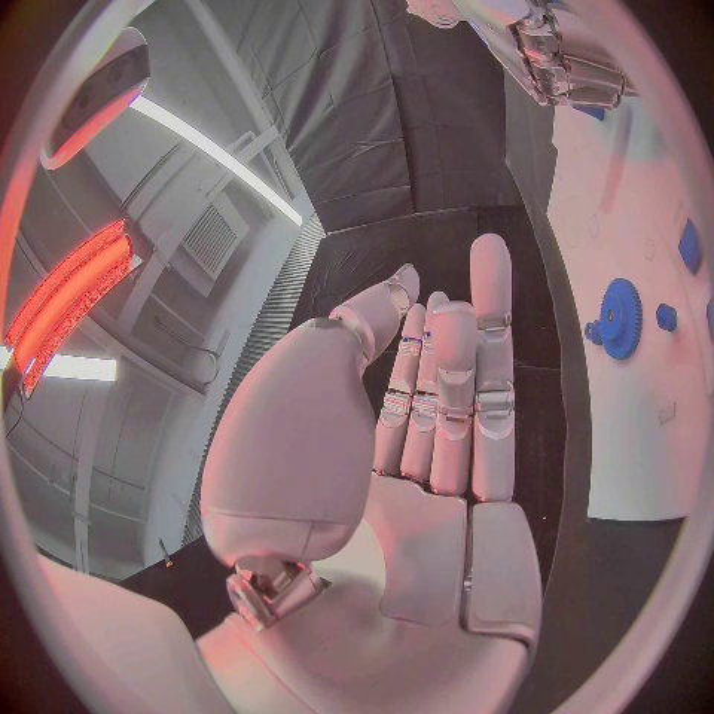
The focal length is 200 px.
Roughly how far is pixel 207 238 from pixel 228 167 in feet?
2.34

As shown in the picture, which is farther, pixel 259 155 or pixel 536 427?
pixel 259 155

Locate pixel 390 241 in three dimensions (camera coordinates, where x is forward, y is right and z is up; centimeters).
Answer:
(115.7, 17.9, 57.3)

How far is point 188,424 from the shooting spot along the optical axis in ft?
4.13

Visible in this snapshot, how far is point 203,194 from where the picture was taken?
1231 millimetres

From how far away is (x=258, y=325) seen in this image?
1417mm

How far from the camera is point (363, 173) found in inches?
43.08

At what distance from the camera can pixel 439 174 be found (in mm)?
936

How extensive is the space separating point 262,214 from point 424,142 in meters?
2.10

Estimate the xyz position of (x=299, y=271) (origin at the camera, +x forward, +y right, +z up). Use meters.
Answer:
(1.484, -0.482, 0.543)

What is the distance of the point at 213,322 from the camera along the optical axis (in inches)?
63.80

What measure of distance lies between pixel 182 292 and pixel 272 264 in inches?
36.76

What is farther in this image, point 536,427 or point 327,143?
point 327,143

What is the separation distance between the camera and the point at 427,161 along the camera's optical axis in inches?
35.71

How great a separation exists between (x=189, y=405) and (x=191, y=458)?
381 millimetres

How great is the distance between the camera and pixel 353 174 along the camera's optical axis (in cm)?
112.3

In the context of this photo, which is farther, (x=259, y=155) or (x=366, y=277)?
(x=259, y=155)

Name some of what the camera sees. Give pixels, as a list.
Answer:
- gear [619,316]
- board [641,448]
